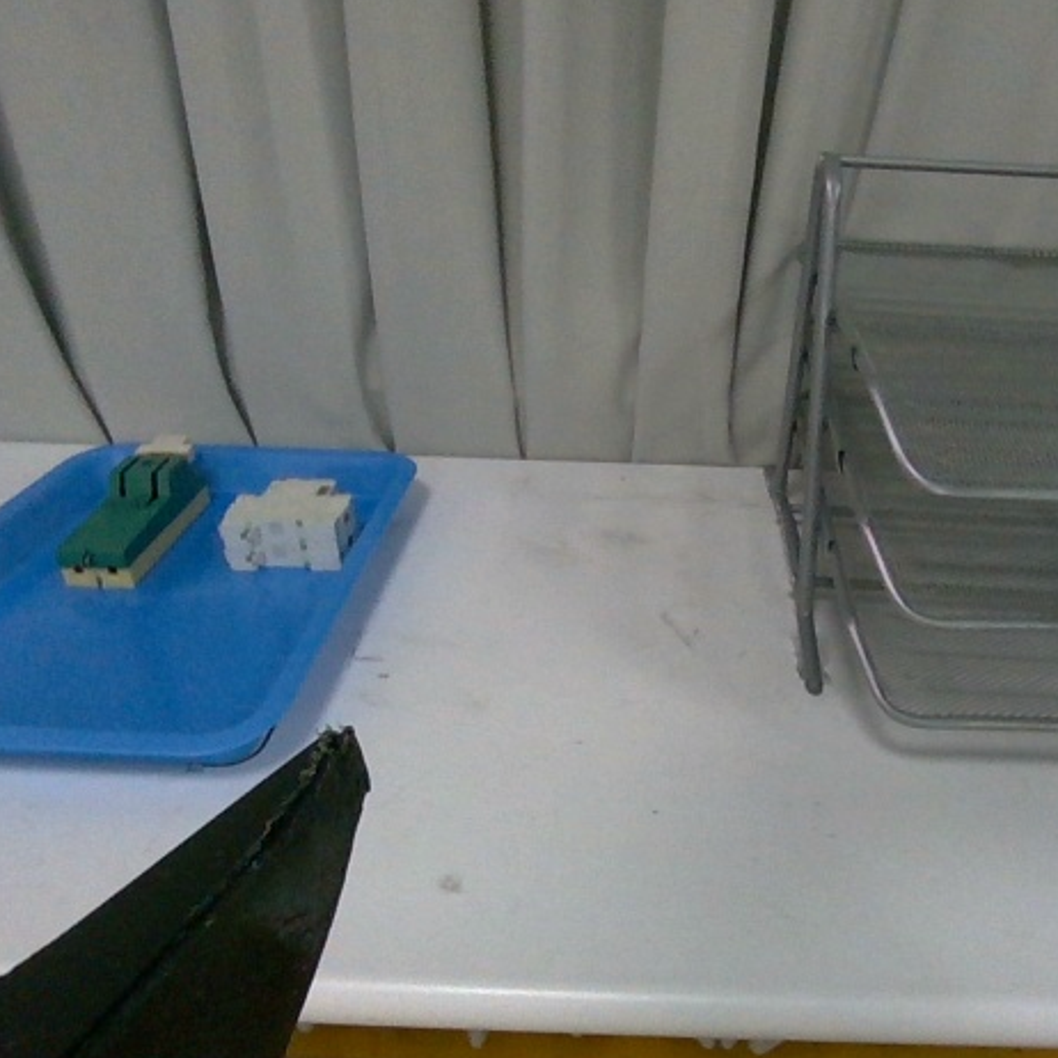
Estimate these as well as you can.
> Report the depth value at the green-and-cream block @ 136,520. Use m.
0.612 metres
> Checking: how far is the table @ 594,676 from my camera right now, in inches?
20.6 inches
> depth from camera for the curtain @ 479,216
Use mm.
629 millimetres
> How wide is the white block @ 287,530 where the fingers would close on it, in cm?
8.7 centimetres
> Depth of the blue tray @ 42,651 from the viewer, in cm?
53.2 centimetres
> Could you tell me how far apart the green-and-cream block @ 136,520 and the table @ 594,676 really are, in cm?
33.8 centimetres
